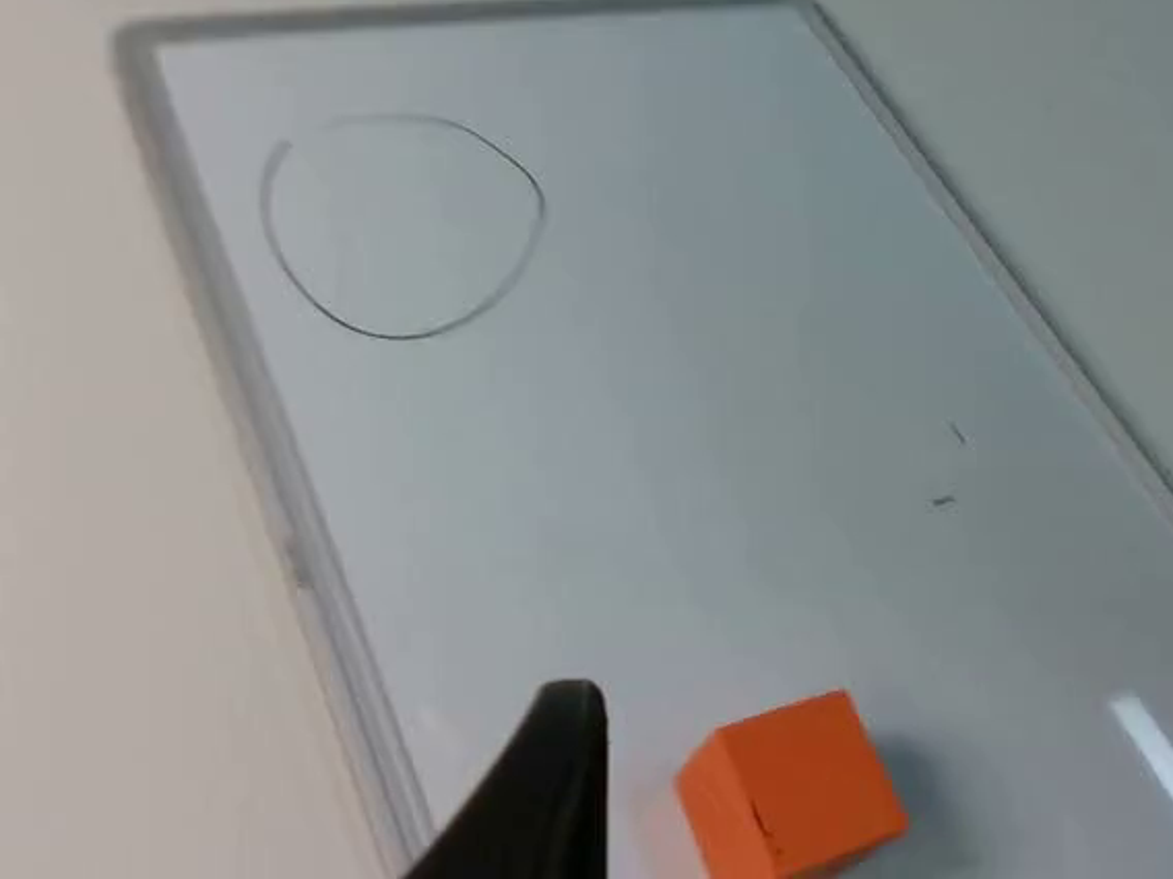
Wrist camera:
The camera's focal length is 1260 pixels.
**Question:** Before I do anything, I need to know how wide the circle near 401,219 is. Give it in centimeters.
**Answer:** About 11.6 cm

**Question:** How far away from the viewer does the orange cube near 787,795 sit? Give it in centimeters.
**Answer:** About 38.4 cm

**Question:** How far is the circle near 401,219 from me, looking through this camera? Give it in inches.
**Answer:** About 21.3 in

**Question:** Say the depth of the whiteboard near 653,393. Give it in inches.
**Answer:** About 20.7 in

